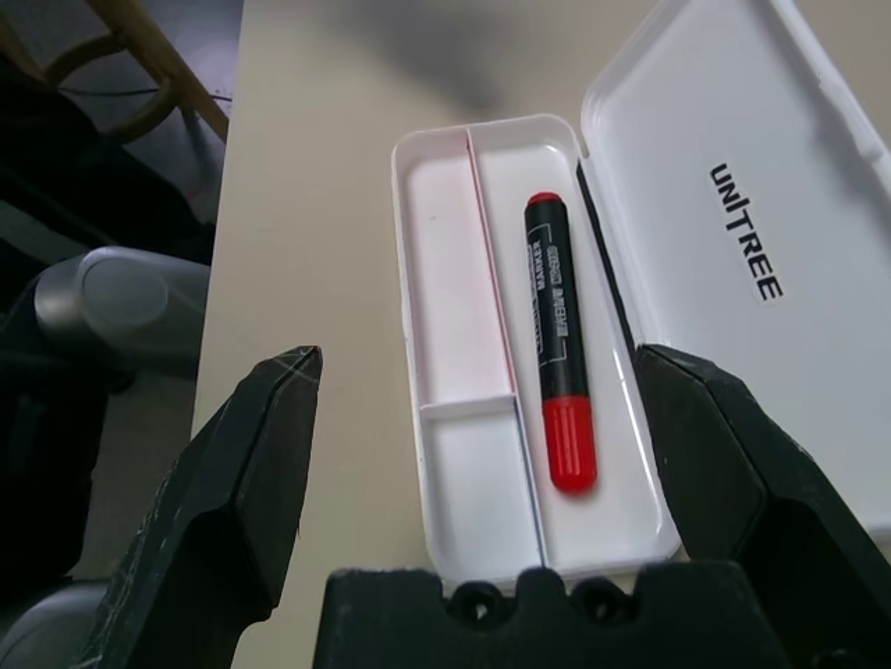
1. In this picture, how far from the camera is the marker seen at (561, 372)?
A: 41.9 centimeters
B: 20.1 centimeters
C: 60.6 centimeters
D: 29.0 centimeters
B: 20.1 centimeters
2. the marker seen at (561, 372), width
Report lengths in centimeters.
1.7 centimeters
